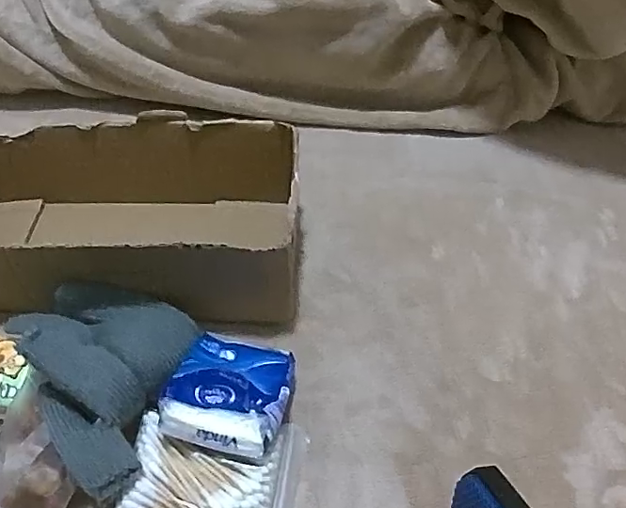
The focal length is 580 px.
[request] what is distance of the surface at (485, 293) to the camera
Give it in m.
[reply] approximately 0.382 metres
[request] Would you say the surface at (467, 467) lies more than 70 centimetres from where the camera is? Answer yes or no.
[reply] no
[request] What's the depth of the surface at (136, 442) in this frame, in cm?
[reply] approximately 27.0 centimetres
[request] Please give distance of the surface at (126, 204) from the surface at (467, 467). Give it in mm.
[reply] approximately 301 millimetres
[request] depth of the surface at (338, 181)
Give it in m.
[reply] approximately 0.464 metres
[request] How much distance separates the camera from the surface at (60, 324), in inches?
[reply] approximately 11.7 inches
